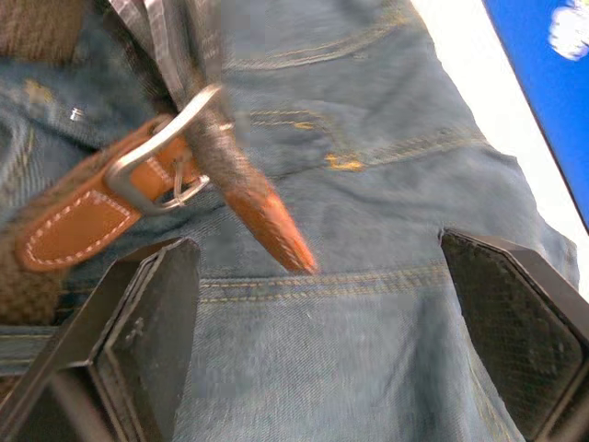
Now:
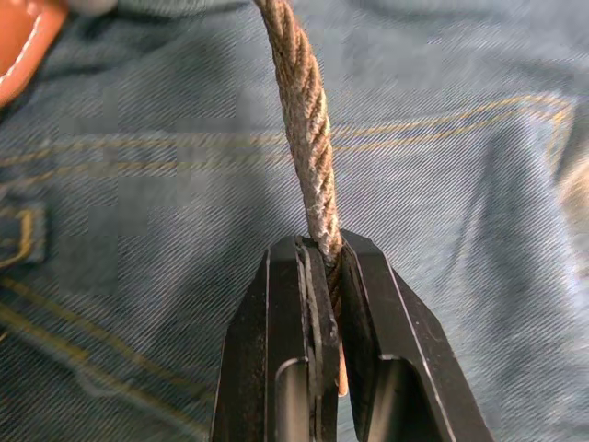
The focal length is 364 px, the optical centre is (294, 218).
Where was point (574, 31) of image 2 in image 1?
[494, 221]
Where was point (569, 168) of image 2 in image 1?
hidden
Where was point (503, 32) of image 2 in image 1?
[442, 217]
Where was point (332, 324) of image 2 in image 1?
on the gripper
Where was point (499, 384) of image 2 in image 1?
out of view
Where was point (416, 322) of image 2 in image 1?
on the gripper
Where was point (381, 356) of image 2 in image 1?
on the gripper
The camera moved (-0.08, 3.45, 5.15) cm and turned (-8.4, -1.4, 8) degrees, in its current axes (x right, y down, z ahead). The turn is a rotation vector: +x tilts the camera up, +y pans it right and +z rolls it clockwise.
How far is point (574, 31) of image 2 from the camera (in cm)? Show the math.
Match in image 1: (494, 221)
Lens distortion: small
Corrected for the turn = (494, 221) rotated by (8.4, 1.4, -8) degrees = (504, 138)
Shift in y = 138 - 31 = 107 px
Pixels from centre = 138 - 218 = -80 px
Depth = (focal length * move down - pixels from centre * move ahead) / shift = (364 * 3.45 - (-80) * 5.15) / 107 = (1255.8 - (-412)) / 107 = 1667.8 / 107 = 15.6 cm
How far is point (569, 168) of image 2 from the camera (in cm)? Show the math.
Match in image 1: hidden, so can't triangulate
Depth ~ 15.0 cm
